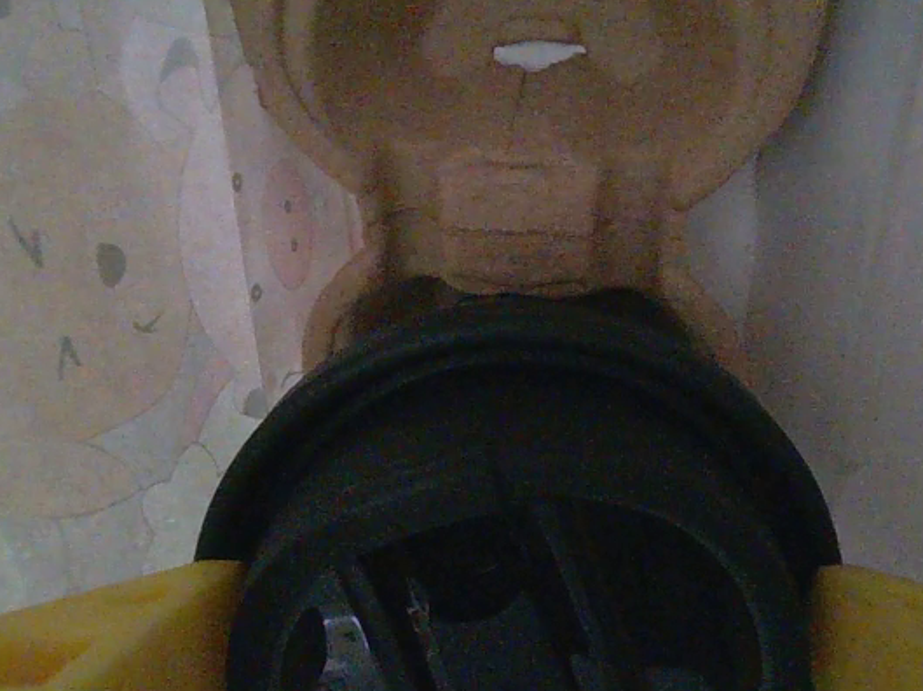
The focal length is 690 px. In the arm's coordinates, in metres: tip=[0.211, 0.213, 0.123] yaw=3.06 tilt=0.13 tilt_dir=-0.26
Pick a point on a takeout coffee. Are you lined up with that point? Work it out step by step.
Takeout coffee: pixel (524, 540)
Going straight down, the gripper lands at: (529, 592)
Offset right in the picture ≈ 0.001 m
Offset up in the picture ≈ 0.015 m
Picture right, in the arm's axes = (cos(yaw), sin(yaw)) = (cos(3.06), sin(3.06)) = (-0.997, 0.082)
Picture up, in the arm's axes = (-sin(yaw), cos(yaw)) = (-0.082, -0.997)
Move = offset right × picture right + offset up × picture up = 0.001 × (-0.997, 0.082) + 0.015 × (-0.082, -0.997) = (-0.002, -0.015) m
Goal = tip + move = (0.211, 0.213) + (-0.002, -0.015) = (0.209, 0.198) m
Length of the move = √((-0.002)² + (-0.015)²) = 0.015 m
Lined up (within 0.02 m)? 0.015 < 0.02, so yes
